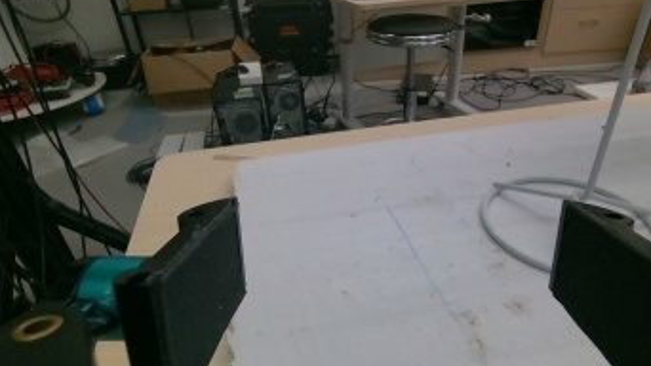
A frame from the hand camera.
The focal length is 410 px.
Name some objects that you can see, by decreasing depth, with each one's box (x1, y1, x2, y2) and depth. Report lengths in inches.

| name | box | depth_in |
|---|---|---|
| cardboard box | [141, 36, 259, 107] | 91.4 |
| white foam sheet | [27, 133, 128, 177] | 74.0 |
| black computer speaker | [265, 63, 308, 137] | 66.5 |
| black computer speaker | [223, 97, 266, 143] | 59.9 |
| round black stool | [367, 13, 459, 122] | 54.5 |

